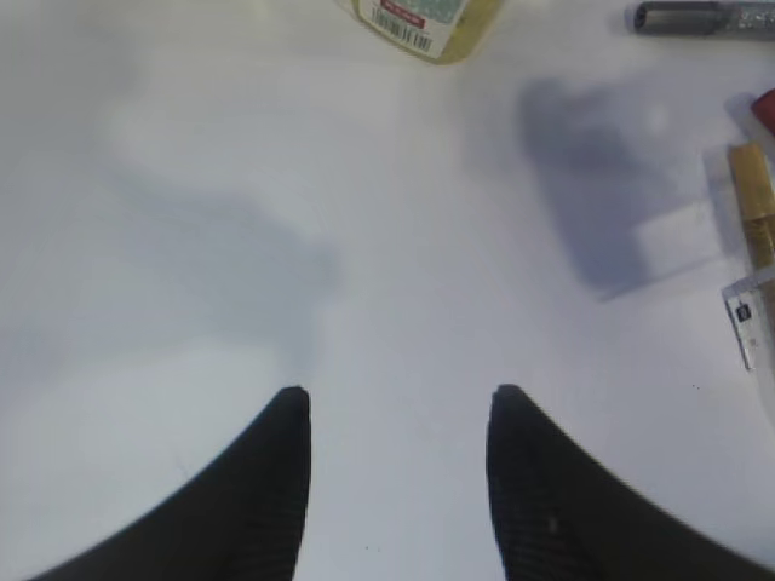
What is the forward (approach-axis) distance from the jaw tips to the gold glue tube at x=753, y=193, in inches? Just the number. 6.0
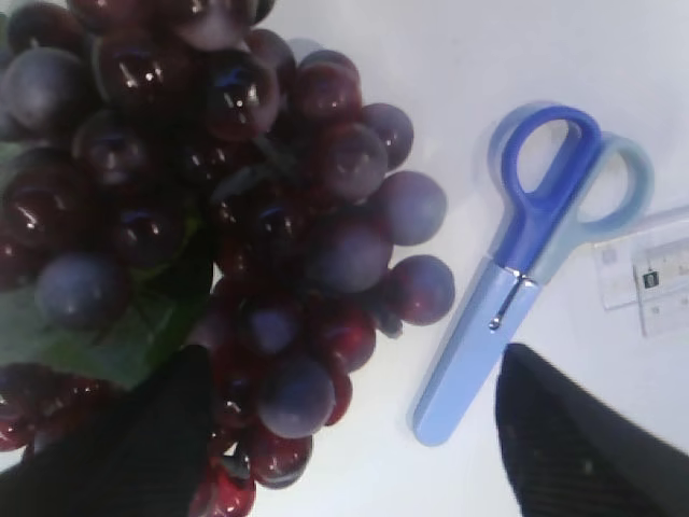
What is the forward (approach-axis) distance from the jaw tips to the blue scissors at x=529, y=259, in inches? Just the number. 2.3
